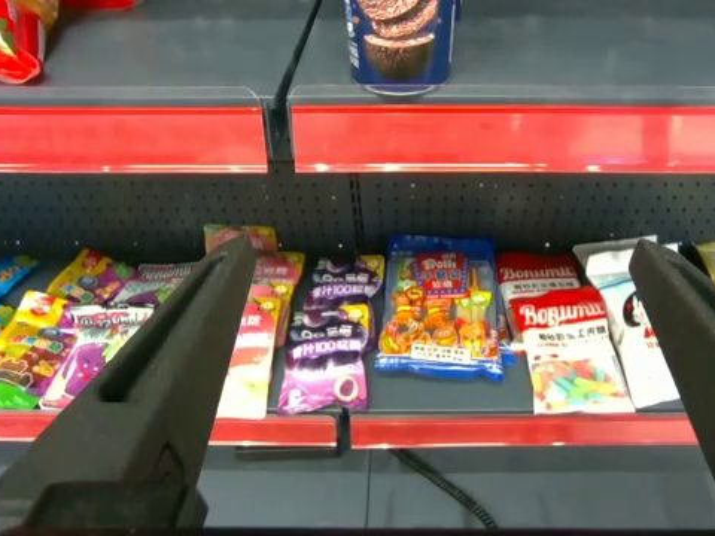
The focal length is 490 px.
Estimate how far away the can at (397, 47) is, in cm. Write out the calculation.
Actual size ≈ 6.2 cm
Endpoints: (349, 47), (452, 47)
Apparent size = 452 - 349 = 103 px
Depth = focal length * actual size / apparent size = 490 * 6.2 / 103 = 29.5 cm
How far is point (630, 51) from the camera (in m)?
0.346
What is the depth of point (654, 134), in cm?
30.0
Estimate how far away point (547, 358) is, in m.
0.630
